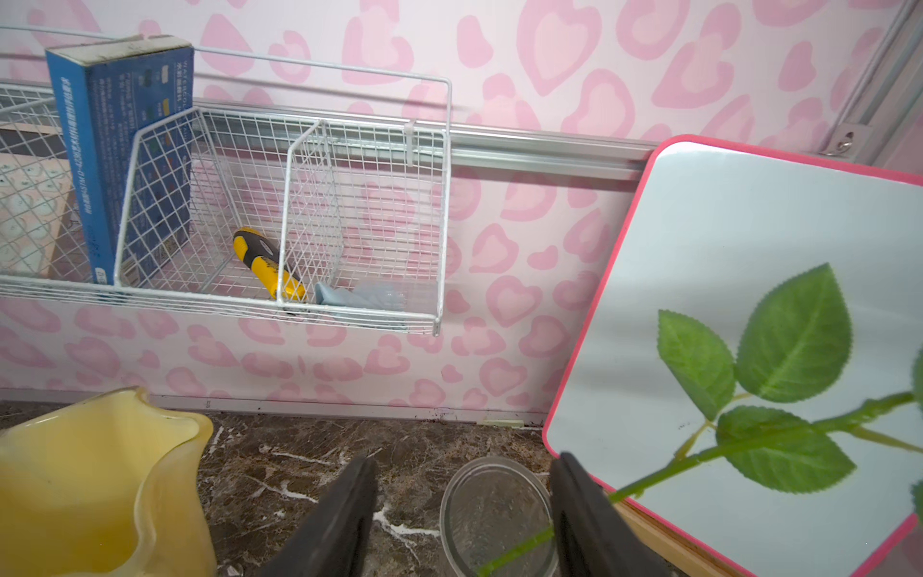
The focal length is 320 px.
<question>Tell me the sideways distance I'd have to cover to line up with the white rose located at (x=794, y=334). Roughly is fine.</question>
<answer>About 6 inches to the right, I think.</answer>
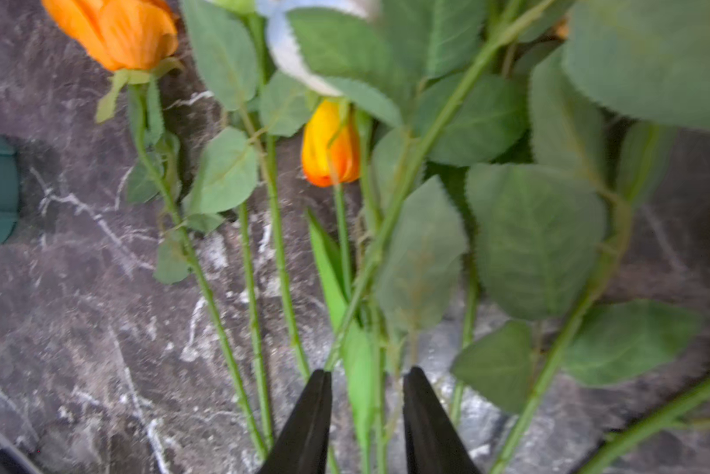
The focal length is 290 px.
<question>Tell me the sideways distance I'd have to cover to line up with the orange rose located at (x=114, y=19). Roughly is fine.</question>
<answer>About 7 inches to the left, I think.</answer>
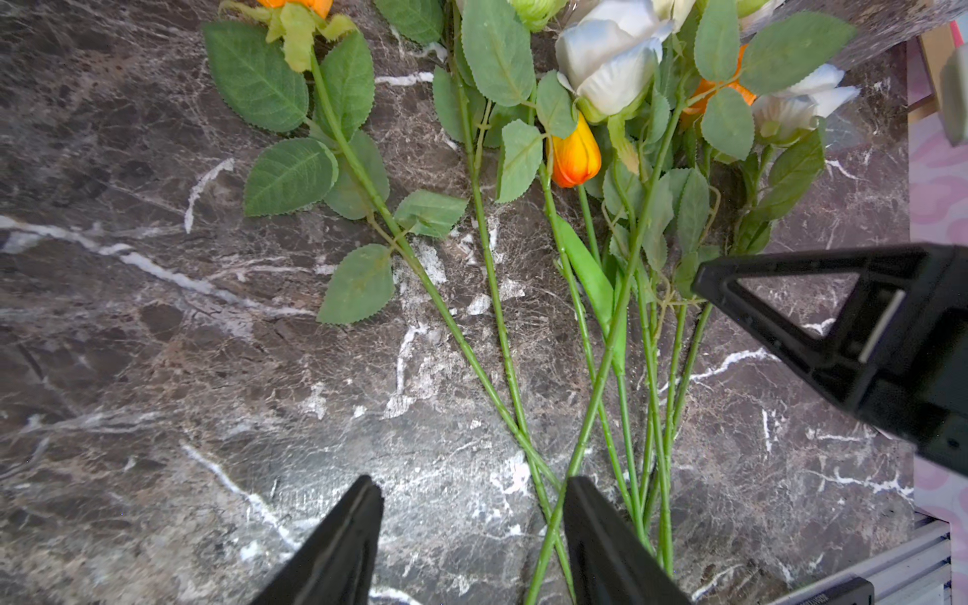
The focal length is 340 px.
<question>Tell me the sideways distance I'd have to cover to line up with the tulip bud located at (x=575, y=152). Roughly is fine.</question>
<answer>About 3 inches to the right, I think.</answer>
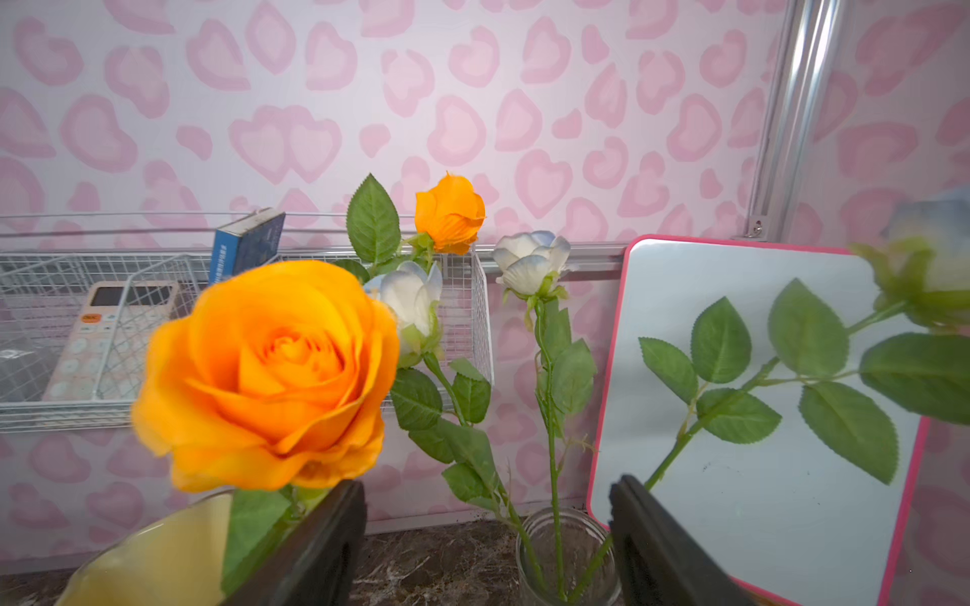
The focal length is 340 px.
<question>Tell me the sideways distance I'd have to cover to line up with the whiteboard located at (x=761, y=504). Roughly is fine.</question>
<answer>About 12 inches to the right, I think.</answer>
